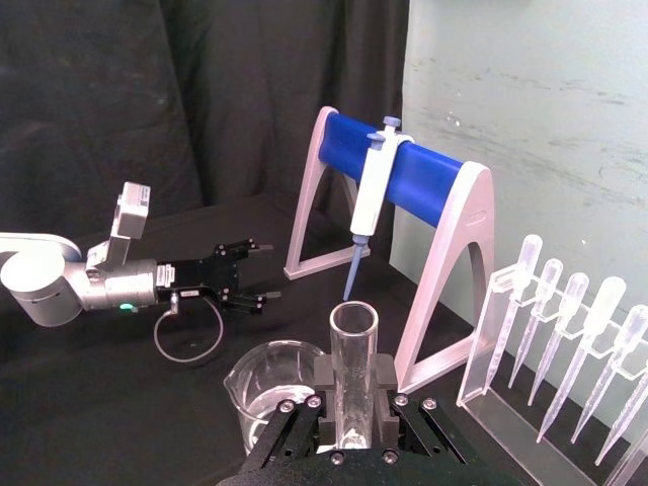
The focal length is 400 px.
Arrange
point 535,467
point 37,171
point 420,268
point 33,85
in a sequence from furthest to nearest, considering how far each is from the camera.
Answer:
point 420,268 → point 37,171 → point 33,85 → point 535,467

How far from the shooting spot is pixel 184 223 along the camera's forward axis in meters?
0.847

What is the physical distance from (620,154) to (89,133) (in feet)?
2.963

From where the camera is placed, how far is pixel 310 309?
620mm

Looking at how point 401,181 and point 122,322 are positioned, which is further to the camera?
point 122,322

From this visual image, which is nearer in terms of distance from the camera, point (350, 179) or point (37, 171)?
point (350, 179)

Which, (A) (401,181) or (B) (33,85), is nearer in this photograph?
(A) (401,181)

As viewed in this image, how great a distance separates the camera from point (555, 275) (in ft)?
1.089

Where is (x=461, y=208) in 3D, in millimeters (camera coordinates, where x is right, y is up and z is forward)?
(129, 34, 373)

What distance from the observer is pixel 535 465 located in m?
0.405

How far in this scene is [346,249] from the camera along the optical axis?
741mm

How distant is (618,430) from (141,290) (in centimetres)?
48.9

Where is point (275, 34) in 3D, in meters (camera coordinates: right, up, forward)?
(-0.096, 0.423, 0.800)

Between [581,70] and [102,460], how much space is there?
83.6cm

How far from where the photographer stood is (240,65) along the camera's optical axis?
2.648 feet

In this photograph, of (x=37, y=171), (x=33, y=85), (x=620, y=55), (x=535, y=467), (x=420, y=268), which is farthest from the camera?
(x=420, y=268)

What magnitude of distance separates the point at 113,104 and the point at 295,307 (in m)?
0.505

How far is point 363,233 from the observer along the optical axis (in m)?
0.477

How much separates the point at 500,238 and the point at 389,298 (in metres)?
0.349

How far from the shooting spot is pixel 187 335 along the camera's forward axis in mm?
563

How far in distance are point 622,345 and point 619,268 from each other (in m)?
0.447

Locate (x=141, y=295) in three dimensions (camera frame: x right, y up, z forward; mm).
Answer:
(-215, -60, 468)

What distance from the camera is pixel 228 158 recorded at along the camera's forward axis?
2.944 feet
